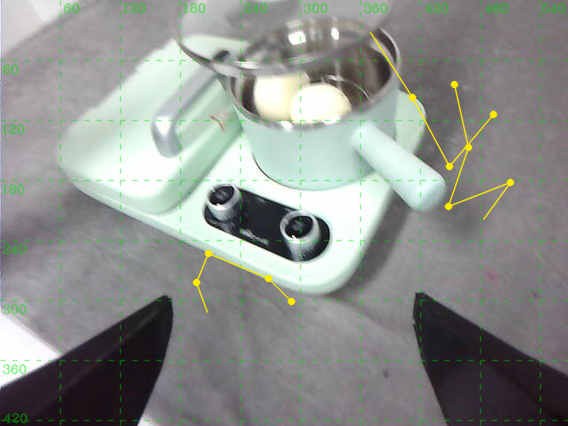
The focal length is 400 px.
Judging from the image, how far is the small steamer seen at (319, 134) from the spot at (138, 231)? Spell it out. Twenty-six centimetres
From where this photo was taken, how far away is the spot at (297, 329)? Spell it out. Thirty-seven centimetres
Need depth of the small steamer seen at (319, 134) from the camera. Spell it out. Thirty-three centimetres
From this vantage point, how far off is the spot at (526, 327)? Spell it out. Thirty-four centimetres
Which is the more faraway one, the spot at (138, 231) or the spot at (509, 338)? The spot at (138, 231)
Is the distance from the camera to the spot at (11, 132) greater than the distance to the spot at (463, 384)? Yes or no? Yes
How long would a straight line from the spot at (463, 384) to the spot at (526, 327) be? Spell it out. Thirty centimetres
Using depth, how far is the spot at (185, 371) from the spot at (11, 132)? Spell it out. Fifty-one centimetres
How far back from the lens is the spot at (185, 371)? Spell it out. Thirty-six centimetres
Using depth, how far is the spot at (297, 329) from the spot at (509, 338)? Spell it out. Eighteen centimetres
